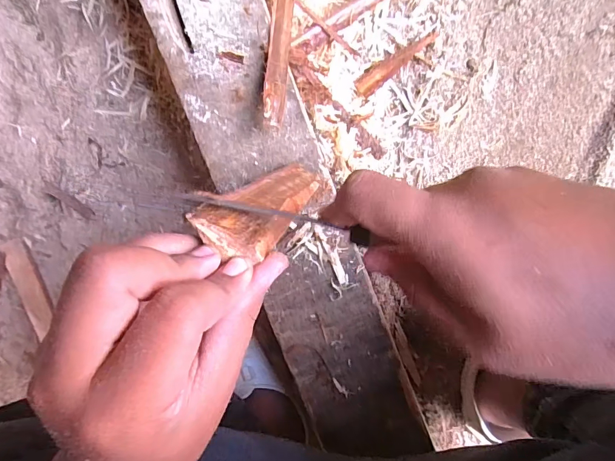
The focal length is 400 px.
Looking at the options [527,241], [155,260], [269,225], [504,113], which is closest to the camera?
[527,241]

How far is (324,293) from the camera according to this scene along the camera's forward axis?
0.42 metres

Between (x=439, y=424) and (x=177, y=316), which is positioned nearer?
(x=177, y=316)

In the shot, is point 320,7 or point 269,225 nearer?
point 269,225

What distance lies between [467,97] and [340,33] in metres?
0.18

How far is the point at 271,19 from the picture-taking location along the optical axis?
41.0 cm

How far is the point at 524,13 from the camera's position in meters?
0.47

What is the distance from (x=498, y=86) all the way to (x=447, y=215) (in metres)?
0.43

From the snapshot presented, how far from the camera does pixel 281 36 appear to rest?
41.0 centimetres

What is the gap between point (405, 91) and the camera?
501 mm

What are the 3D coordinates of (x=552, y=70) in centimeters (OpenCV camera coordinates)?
(30.4, -19.9, 47.6)

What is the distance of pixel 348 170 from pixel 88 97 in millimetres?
404

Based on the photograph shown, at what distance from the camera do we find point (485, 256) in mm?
135

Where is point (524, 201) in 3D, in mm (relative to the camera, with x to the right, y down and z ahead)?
(78, -10, 138)

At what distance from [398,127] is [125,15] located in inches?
16.07

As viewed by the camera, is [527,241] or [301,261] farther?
[301,261]

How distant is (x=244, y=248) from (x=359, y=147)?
0.36 m

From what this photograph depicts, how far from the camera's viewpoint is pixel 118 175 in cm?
63.1

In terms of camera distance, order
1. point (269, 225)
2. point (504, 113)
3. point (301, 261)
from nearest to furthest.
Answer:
point (269, 225), point (301, 261), point (504, 113)

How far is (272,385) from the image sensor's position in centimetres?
53.2

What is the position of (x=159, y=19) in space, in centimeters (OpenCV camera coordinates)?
(-15.1, -21.7, 42.0)

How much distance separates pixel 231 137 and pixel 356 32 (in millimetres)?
208

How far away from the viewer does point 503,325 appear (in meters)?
0.13
